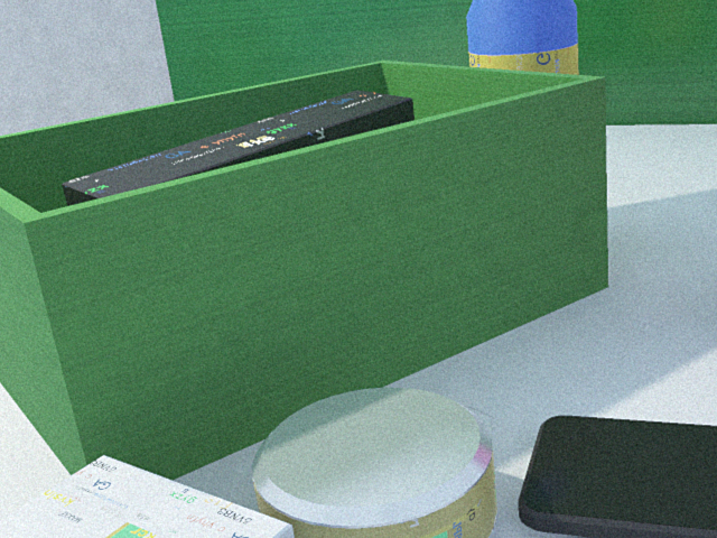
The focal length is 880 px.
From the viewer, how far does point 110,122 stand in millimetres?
512

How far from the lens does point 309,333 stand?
0.388 meters

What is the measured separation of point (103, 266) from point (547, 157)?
0.760 ft

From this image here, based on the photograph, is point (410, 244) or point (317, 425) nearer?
point (317, 425)

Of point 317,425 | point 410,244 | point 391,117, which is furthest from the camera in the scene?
point 391,117

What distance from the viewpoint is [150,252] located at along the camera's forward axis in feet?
1.108

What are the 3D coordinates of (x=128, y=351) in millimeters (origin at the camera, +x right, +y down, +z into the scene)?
(-88, 32, 342)

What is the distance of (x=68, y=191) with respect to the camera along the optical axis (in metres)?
0.413

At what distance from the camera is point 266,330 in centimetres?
37.5

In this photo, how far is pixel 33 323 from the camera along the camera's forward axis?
1.145ft

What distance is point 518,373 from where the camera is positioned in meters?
0.416

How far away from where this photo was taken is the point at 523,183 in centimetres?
44.2

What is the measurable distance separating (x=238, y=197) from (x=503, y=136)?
145 millimetres

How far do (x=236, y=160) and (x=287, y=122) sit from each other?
0.059m

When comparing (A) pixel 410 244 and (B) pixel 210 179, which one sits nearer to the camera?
(B) pixel 210 179

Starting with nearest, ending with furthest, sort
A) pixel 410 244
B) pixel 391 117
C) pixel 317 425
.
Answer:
pixel 317 425 < pixel 410 244 < pixel 391 117

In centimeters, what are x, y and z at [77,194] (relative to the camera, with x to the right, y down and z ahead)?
(-12.8, -3.4, 40.6)

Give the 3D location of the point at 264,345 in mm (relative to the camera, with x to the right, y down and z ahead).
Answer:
(-40, 33, 376)

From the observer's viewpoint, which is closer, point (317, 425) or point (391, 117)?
point (317, 425)

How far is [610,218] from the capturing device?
0.614m

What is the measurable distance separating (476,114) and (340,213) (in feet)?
0.283

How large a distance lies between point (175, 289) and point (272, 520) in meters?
0.107
